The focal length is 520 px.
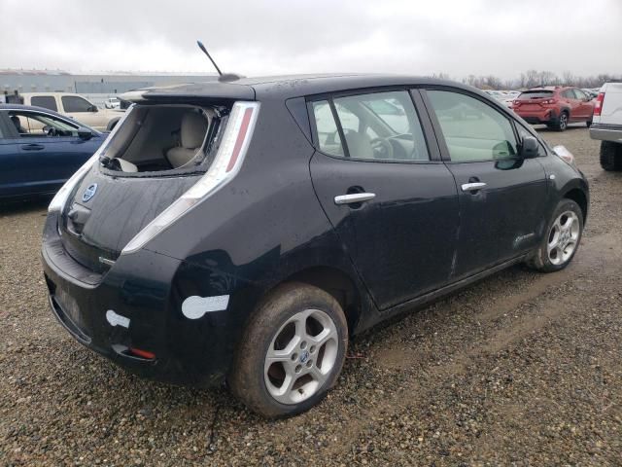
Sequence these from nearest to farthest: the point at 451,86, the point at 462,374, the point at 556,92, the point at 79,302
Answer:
the point at 79,302 < the point at 462,374 < the point at 451,86 < the point at 556,92

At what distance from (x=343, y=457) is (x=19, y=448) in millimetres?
1457

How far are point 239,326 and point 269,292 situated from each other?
0.22 m

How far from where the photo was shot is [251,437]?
2408 millimetres

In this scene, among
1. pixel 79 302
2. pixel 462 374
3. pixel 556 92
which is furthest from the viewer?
pixel 556 92

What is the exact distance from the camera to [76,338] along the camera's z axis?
2.48m

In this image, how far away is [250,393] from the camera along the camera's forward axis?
92.4 inches

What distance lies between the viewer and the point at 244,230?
218cm

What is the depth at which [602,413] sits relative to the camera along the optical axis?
8.21ft

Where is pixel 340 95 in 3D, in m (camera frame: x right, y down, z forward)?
(0.16, -0.72, 2.75)

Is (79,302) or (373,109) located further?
(373,109)

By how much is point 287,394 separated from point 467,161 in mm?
1827

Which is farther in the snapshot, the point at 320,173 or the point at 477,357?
the point at 477,357

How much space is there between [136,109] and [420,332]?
2.21 m

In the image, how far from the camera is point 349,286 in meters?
2.68

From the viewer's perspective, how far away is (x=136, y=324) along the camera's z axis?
214 cm

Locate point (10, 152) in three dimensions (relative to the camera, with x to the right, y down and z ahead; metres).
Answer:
(-3.96, -1.07, 6.88)

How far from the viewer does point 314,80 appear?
275 centimetres

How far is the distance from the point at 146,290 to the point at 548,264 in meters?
3.34

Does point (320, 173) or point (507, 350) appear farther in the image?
point (507, 350)

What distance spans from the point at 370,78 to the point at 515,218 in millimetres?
1462

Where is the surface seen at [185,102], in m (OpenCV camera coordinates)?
(-0.62, -0.64, 2.56)

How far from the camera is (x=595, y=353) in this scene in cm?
304
